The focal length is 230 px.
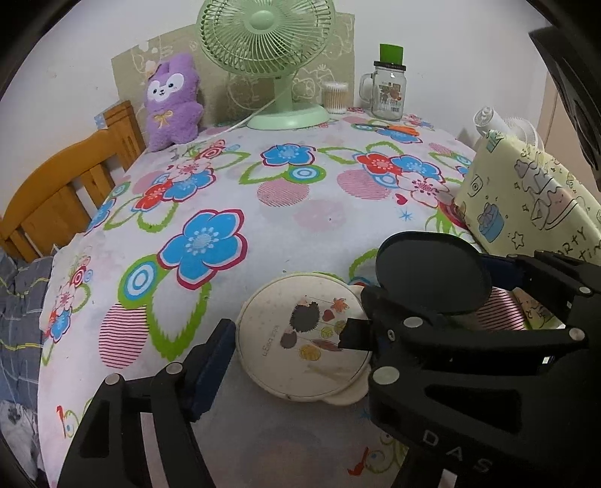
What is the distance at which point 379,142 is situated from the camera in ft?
1.056

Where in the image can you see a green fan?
(278, 64)

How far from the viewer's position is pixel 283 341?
114 millimetres

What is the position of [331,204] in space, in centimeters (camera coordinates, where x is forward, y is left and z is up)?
(21.1, -2.7, 5.5)

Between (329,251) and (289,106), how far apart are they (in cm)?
37.9

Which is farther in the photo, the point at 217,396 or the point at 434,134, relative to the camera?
the point at 434,134

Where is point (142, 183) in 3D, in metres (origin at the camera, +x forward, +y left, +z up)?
(0.288, 0.257, 0.127)

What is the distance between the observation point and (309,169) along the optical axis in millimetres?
260

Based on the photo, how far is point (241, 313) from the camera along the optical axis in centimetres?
12.6

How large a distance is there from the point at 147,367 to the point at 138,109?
0.592 metres

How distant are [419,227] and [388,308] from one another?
12.5 cm

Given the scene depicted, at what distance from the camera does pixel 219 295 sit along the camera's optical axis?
15.2cm

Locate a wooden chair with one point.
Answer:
(64, 187)

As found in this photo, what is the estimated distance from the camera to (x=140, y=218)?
0.221 metres

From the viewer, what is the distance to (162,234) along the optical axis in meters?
0.198

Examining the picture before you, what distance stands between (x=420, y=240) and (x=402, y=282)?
3.5 centimetres

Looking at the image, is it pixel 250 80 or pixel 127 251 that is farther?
pixel 250 80

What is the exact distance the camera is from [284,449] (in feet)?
0.292

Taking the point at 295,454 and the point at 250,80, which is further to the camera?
the point at 250,80
